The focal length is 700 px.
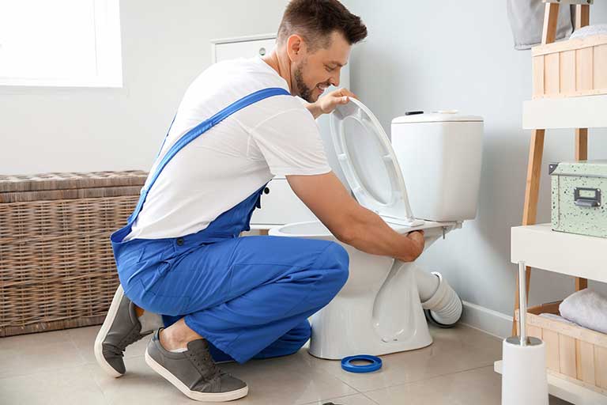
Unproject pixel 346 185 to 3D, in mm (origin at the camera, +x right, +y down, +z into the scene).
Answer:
(207, -82, 3375)

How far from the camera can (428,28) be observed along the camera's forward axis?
2.72 meters

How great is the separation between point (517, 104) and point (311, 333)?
101 centimetres

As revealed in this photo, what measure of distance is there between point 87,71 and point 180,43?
0.46 meters

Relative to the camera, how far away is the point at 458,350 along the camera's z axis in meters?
2.28

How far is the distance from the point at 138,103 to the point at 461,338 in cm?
183

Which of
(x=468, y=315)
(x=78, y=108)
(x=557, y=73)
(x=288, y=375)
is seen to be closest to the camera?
(x=557, y=73)

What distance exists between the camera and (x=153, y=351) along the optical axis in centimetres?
197

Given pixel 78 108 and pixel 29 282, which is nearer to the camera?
pixel 29 282

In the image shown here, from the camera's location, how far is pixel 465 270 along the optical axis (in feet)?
8.50

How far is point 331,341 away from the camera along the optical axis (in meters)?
2.21

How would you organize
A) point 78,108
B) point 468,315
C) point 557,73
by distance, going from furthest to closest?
point 78,108 → point 468,315 → point 557,73

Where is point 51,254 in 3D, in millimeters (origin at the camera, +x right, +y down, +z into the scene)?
(-936, 192, 2613)

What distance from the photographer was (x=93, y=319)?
2.72 m

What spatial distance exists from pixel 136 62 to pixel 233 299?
69.9 inches

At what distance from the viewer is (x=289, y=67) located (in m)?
1.97

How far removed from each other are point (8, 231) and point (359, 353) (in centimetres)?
134

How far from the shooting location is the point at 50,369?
2193mm

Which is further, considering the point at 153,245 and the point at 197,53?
the point at 197,53

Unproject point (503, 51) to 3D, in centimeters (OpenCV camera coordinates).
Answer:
(67, -50, 234)

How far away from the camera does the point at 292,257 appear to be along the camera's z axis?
6.14ft

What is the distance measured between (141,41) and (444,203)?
1.75 meters

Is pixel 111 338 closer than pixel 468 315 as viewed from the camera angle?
Yes
